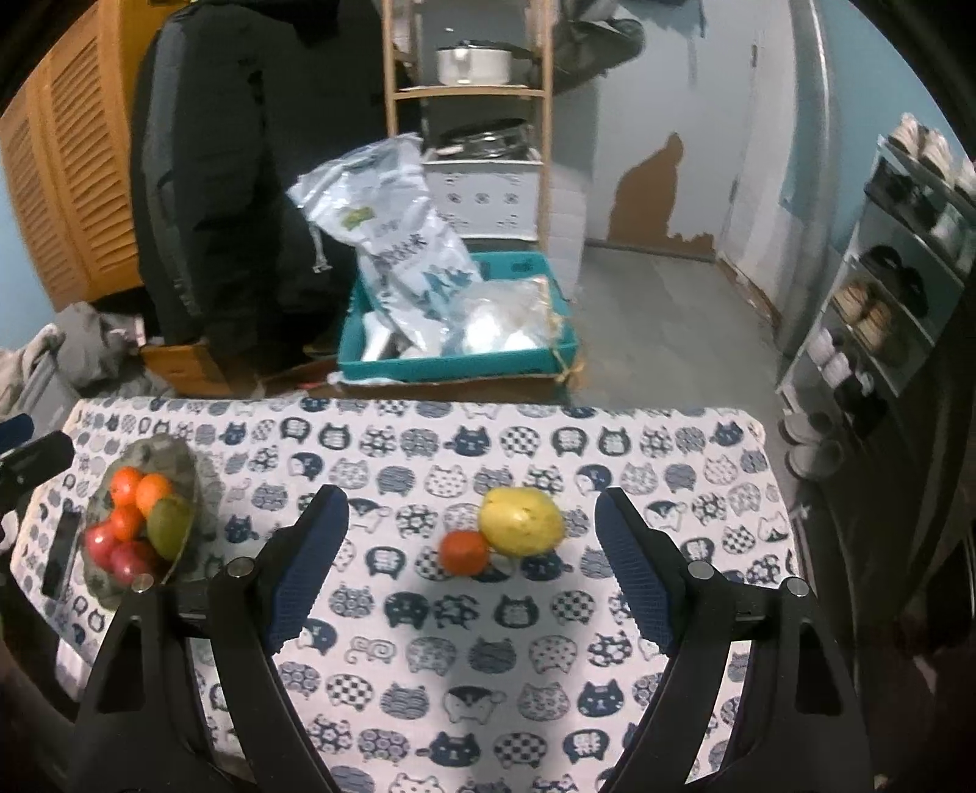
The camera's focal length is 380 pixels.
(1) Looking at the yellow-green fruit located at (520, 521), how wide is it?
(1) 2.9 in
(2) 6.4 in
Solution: (1) 2.9 in
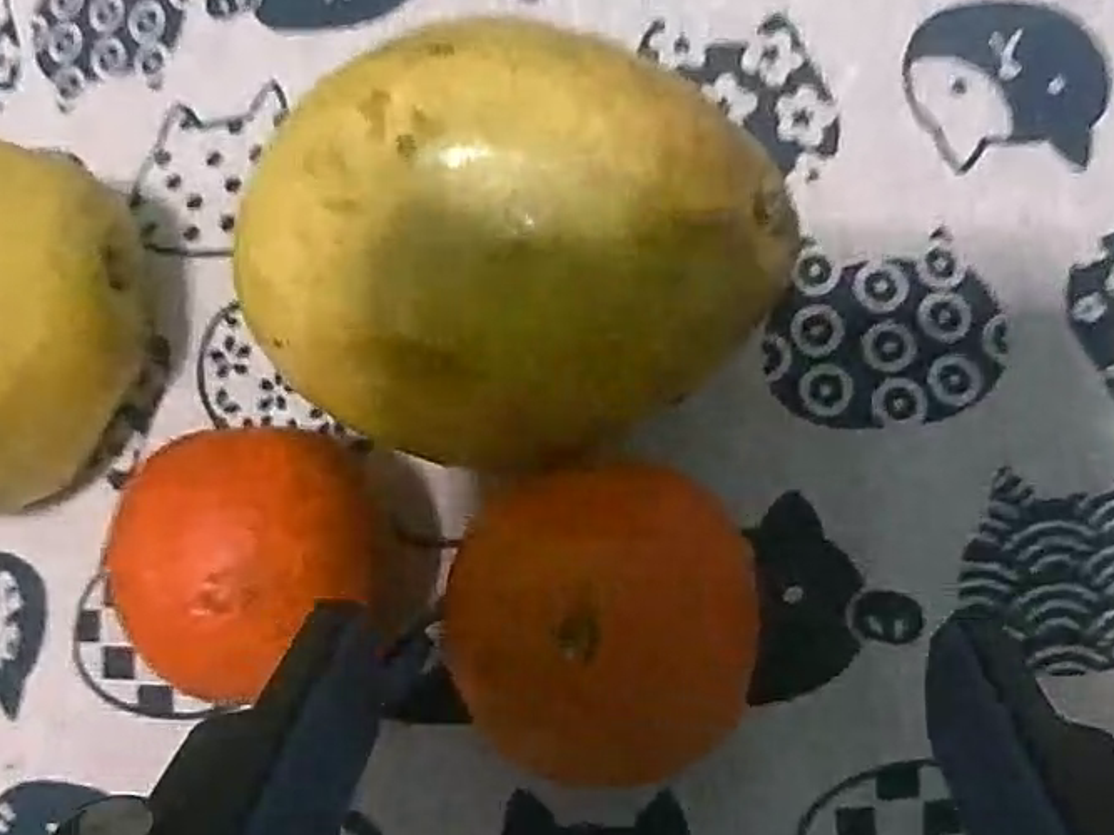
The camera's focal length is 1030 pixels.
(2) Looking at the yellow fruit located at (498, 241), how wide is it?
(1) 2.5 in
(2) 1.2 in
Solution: (1) 2.5 in
